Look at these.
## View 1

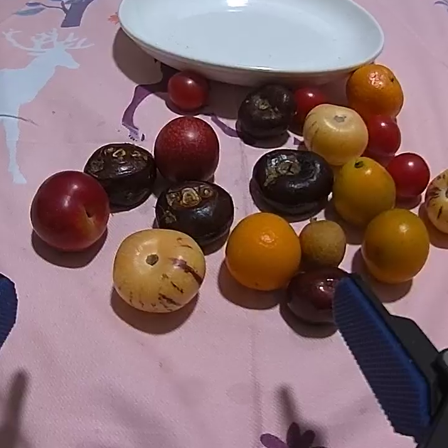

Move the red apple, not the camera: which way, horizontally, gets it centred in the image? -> Right.
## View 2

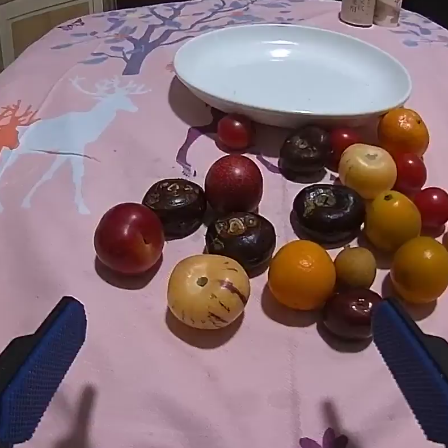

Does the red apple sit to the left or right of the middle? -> Left.
